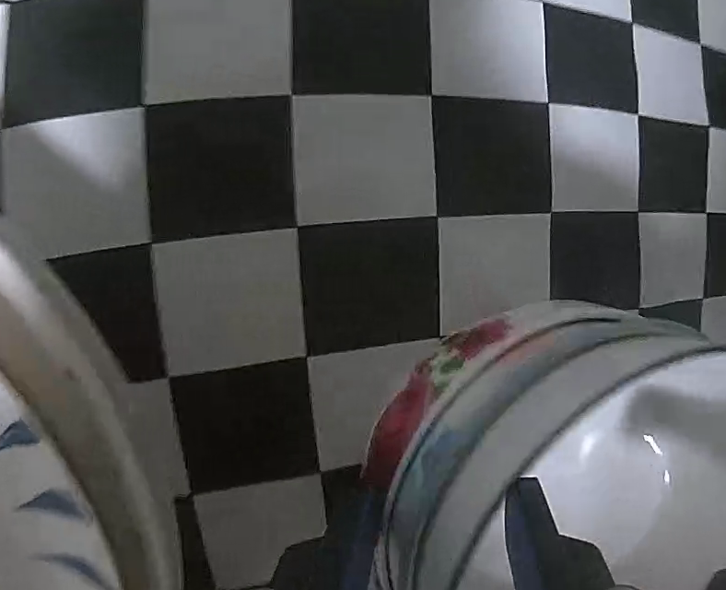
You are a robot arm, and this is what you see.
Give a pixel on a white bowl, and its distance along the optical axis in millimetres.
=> (x=663, y=457), 155 millimeters
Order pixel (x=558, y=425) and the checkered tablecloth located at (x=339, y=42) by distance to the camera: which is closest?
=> pixel (x=558, y=425)
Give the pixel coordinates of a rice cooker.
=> No rice cooker in view, so I can't say.
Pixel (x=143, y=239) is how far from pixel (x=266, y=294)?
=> around 40 millimeters
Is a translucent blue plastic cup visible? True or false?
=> false
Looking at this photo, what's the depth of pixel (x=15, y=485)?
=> around 122 millimeters
